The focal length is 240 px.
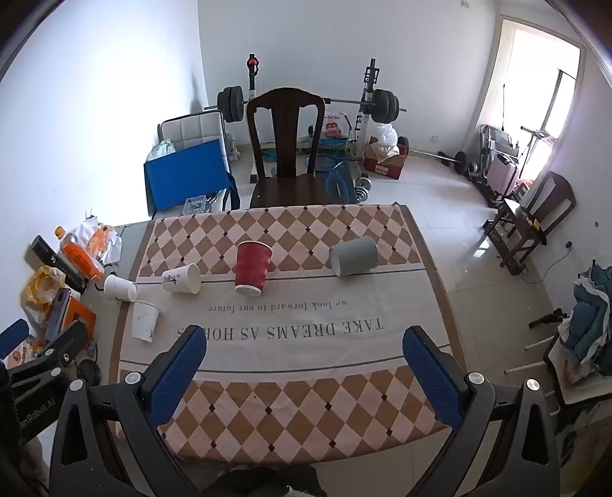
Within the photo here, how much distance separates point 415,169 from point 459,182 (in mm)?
594

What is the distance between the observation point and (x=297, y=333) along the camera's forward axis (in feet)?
1.66

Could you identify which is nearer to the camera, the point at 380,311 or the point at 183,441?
the point at 183,441

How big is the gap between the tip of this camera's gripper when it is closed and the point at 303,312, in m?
0.41

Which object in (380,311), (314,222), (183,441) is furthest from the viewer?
(314,222)

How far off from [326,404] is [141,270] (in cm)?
61.0

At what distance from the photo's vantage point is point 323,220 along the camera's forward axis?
2.311 ft

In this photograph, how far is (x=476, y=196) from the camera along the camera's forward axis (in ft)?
6.85

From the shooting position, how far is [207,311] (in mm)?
525

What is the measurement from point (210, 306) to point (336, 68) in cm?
220.1

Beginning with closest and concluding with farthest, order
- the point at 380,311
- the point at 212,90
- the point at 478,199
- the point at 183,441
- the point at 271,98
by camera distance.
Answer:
the point at 183,441, the point at 380,311, the point at 271,98, the point at 212,90, the point at 478,199

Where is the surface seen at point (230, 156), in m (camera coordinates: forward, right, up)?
(2.201, -0.764, 1.066)

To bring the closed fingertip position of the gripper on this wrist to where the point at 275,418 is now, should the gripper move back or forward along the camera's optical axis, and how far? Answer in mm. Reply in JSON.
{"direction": "forward", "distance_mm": 263}

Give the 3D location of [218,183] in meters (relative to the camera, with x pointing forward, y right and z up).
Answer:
(1.189, -0.472, 0.420)

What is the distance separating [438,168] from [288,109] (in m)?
2.13

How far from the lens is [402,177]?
211.8 centimetres

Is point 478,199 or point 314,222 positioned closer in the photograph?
point 314,222

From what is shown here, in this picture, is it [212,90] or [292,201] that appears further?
[212,90]

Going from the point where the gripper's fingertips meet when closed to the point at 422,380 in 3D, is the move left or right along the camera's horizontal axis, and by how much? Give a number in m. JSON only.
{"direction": "right", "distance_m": 0.052}

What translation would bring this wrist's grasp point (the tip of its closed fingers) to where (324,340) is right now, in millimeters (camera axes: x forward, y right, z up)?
(366, 43, -141)

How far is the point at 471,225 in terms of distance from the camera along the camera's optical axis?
178.0 cm

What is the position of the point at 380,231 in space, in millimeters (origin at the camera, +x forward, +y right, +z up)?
(688, 232, 87)

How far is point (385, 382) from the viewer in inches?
17.23

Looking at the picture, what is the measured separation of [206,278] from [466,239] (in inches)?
78.08

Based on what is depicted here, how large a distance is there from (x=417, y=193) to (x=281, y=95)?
1.55m

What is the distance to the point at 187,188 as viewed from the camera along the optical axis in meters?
1.12

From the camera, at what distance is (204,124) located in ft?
3.61
